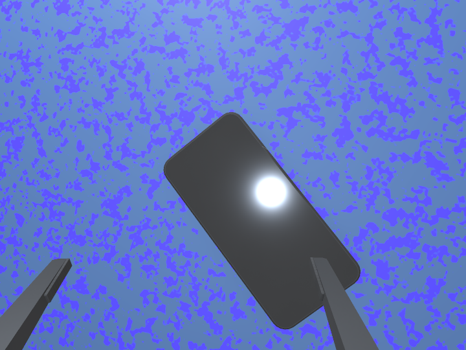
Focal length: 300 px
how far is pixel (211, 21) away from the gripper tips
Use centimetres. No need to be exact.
Approximately 18 cm.
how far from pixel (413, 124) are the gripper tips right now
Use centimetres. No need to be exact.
Distance is 18 cm.
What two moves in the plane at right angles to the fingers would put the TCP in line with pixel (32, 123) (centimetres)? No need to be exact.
Jog 15 cm to the left and 1 cm up.
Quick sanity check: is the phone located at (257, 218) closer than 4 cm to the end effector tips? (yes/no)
no
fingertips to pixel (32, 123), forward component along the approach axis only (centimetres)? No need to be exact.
14 cm.
